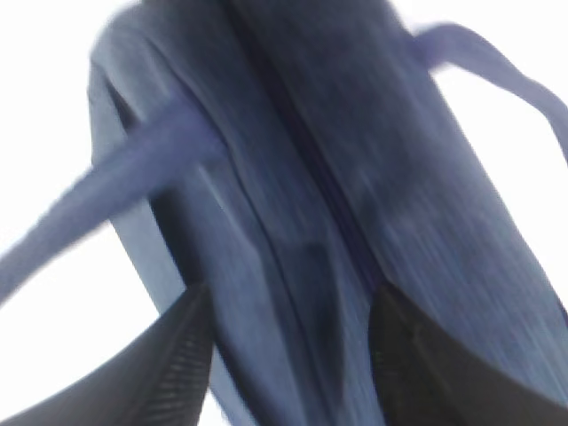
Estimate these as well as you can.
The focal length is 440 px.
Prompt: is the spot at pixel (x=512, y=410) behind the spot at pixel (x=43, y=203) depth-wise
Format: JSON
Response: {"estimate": false}

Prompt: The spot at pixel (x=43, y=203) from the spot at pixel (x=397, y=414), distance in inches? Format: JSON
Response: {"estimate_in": 10.3}

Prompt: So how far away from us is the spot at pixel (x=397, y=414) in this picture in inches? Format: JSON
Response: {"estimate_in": 3.8}

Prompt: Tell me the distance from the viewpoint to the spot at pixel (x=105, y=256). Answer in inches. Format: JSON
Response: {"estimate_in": 11.4}

